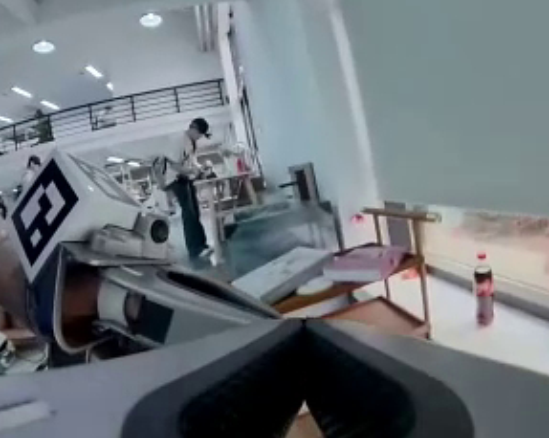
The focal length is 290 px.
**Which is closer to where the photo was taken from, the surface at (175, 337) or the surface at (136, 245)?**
the surface at (175, 337)

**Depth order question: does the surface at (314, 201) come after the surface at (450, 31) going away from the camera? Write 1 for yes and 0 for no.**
1

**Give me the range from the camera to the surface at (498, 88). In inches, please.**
22.1 inches

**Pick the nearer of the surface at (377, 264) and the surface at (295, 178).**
the surface at (377, 264)

